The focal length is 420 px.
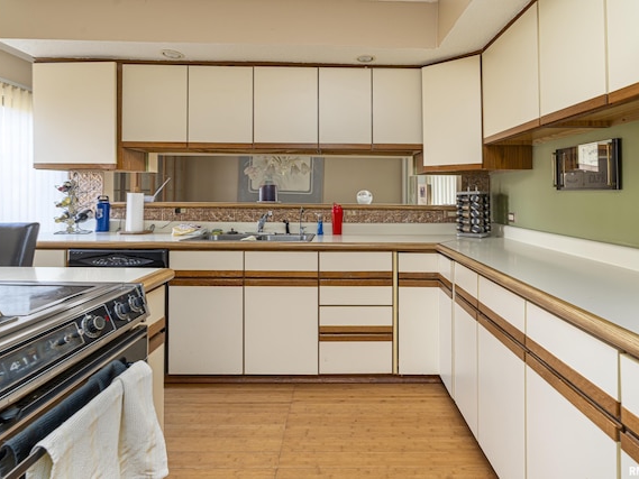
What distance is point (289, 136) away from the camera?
9.40 feet

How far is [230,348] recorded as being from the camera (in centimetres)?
257

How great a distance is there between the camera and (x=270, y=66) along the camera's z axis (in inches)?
112

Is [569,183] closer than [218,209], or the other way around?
[569,183]

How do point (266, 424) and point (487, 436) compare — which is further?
point (266, 424)

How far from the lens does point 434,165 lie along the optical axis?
2825 mm

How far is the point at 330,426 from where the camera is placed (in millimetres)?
2106

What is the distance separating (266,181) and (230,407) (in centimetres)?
161

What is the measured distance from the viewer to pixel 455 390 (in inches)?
86.4

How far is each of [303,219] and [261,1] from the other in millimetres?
1465

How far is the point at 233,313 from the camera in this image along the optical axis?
2.56 metres

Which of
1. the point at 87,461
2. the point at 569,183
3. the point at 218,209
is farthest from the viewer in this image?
the point at 218,209

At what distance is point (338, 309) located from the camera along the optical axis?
8.44 ft

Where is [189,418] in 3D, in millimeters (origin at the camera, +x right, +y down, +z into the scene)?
(-686, 944, 2161)

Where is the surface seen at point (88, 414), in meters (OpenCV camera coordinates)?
(-0.46, 0.35, 0.82)

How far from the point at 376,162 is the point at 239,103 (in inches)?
42.8

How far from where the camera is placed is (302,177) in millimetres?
3134

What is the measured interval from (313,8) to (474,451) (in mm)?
2573

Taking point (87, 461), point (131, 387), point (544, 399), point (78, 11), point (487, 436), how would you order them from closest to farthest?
point (87, 461), point (131, 387), point (544, 399), point (487, 436), point (78, 11)

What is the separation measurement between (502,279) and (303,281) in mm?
1315

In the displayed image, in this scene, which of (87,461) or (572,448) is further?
(572,448)

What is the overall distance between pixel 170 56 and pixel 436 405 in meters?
2.73

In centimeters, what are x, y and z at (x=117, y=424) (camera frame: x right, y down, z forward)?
(-46, 42, 93)
